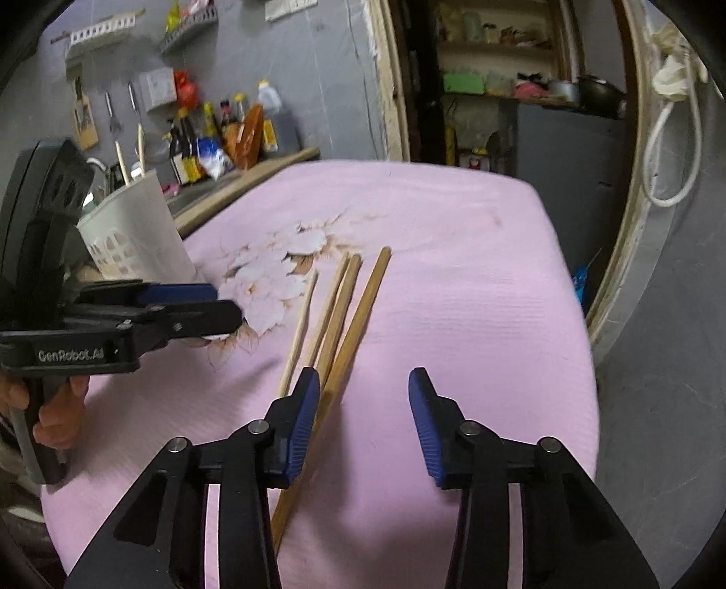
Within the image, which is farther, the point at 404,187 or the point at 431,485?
the point at 404,187

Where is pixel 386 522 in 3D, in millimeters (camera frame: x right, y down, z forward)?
(11, 92, 90)

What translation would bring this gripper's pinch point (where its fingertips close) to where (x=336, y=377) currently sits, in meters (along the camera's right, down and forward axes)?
(-0.014, 0.005, 0.021)

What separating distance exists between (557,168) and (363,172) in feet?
2.76

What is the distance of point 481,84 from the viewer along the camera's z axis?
45.96 inches

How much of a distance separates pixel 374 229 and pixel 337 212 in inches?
2.53

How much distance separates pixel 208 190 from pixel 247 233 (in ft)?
1.45

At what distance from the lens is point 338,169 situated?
442 mm

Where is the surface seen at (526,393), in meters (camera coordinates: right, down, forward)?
(0.085, 0.047, 0.120)

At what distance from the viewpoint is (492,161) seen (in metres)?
1.34

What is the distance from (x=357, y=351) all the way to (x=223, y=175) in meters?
0.79

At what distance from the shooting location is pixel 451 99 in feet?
4.67

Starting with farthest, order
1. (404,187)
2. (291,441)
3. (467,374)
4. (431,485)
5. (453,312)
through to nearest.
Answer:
1. (404,187)
2. (453,312)
3. (467,374)
4. (431,485)
5. (291,441)

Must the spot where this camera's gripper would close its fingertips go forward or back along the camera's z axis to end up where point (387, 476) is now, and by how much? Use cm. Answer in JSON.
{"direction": "back", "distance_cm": 2.3}

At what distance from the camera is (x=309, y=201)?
357 millimetres

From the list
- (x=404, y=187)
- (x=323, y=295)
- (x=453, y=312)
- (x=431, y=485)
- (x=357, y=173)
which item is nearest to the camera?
(x=431, y=485)

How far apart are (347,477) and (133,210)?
0.761 feet

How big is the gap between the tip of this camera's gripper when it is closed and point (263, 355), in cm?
7.7

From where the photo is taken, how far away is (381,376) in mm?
147

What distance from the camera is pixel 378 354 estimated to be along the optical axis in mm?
159

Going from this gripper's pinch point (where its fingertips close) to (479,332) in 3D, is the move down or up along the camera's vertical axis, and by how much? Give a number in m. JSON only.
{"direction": "up", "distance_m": 0.019}

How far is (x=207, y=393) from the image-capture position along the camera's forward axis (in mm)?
153

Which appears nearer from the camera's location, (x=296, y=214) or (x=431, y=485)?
(x=431, y=485)

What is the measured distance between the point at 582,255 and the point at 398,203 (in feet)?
3.52

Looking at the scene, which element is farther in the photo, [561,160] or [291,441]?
[561,160]

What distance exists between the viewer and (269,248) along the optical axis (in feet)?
0.90

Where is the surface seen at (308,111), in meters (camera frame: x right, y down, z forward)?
(-0.149, -0.551, 0.656)
